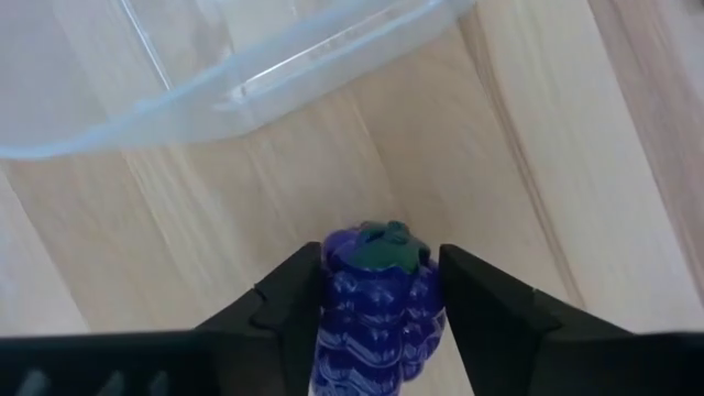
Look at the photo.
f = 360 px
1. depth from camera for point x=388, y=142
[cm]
13.5
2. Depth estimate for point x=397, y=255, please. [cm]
9.8
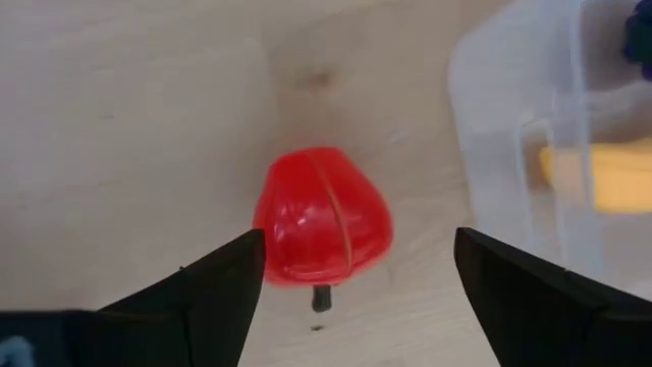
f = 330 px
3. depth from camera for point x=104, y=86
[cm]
14.3
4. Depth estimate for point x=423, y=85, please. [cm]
15.9
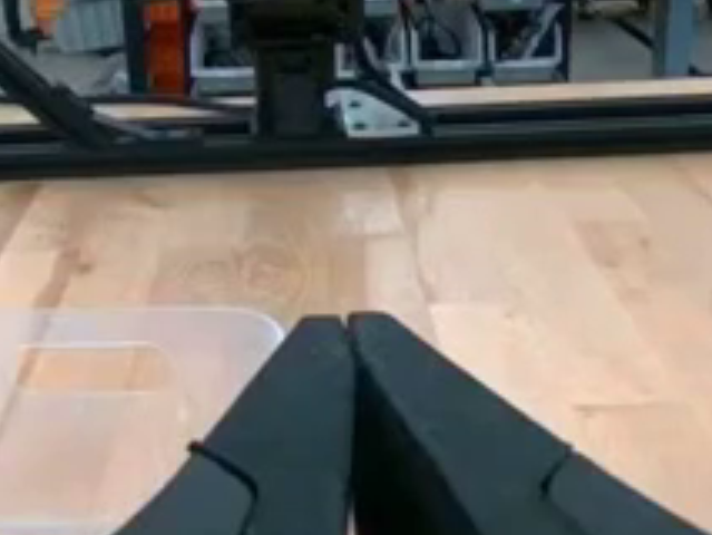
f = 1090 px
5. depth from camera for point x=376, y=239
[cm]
61.6
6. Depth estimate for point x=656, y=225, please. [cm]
63.1
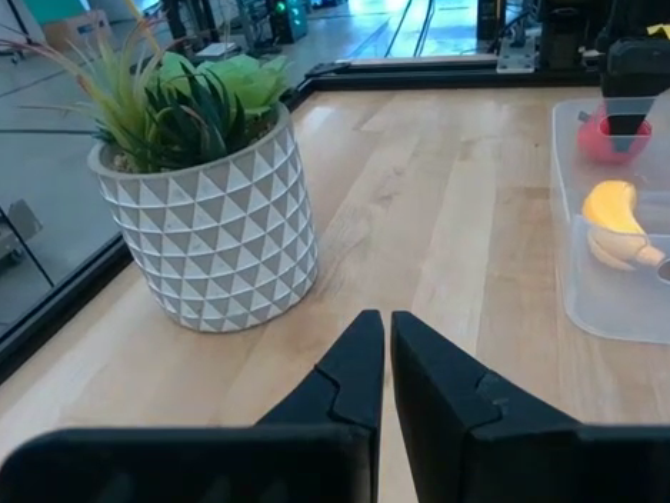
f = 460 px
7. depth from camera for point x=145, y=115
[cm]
26.8
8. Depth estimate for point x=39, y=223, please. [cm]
218.9
